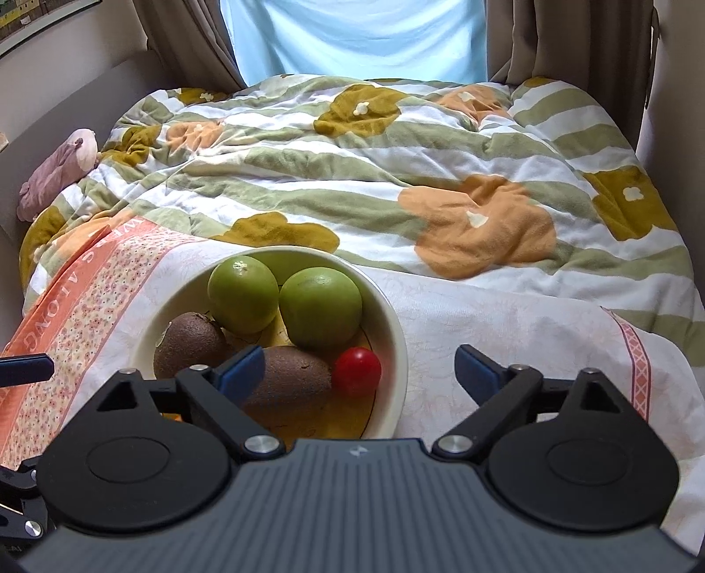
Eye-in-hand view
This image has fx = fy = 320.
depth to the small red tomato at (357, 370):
0.18m
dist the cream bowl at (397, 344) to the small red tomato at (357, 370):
0.03m
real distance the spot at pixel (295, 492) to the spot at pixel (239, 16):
1.74m
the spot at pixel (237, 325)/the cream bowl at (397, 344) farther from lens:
The spot at pixel (237, 325)
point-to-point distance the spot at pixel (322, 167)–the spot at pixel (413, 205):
0.26m
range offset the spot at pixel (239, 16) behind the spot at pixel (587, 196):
0.63m
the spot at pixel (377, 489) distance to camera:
0.05m
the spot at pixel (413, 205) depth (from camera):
0.56m
